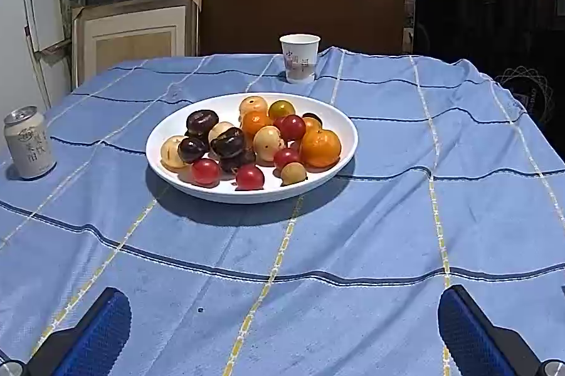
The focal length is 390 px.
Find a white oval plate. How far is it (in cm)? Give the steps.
Pixel: (347, 141)
Endpoints: (146, 147), (355, 147)
Apparent size = 355 − 146 = 209 px
Physical size ≈ 25.0 cm
Distance = focal length × physical size ÷ apparent size = 390 × 25.0 ÷ 209 = 46.7 cm
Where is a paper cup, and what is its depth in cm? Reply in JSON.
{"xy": [299, 50], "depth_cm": 66.2}
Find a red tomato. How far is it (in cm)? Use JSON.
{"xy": [250, 177], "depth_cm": 39.8}
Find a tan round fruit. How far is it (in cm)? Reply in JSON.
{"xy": [268, 141], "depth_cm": 44.0}
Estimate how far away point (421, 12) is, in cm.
127.6
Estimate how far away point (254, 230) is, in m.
0.38
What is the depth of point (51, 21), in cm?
142.7
